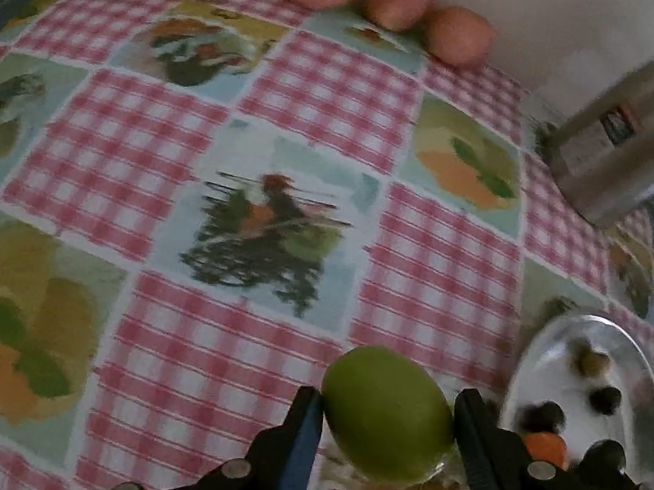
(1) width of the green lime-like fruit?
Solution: 1.4in
